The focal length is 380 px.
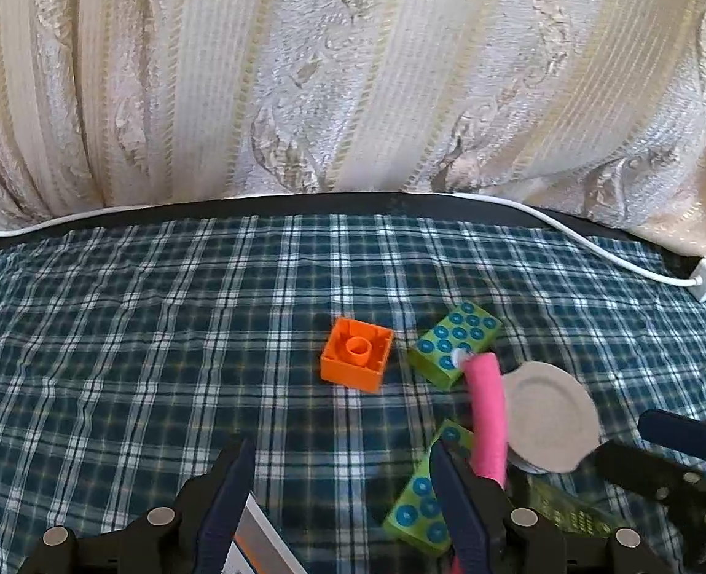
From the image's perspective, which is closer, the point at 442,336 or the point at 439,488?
the point at 439,488

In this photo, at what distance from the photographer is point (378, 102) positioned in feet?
0.966

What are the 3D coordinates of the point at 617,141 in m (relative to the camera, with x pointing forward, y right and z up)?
(0.254, 0.230, 0.138)

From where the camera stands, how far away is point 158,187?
0.333m

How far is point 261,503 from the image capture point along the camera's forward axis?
148mm

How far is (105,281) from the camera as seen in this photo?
254 mm

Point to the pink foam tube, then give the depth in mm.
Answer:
[490,418], 144 mm

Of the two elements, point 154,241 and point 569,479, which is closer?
point 569,479

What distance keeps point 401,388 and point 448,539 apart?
89 mm

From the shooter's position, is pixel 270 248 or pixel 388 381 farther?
pixel 270 248

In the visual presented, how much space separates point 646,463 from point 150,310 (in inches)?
11.50

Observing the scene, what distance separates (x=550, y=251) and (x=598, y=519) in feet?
0.843

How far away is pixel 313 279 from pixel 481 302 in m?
0.120

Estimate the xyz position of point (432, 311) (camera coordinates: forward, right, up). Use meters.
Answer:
(0.247, 0.053, -0.016)

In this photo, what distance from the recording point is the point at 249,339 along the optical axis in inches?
8.68

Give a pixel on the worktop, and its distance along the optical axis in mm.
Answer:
(92, 357), 200 mm

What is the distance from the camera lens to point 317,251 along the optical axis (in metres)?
0.290

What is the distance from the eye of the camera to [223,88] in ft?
0.862

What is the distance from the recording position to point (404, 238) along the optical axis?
0.309 meters
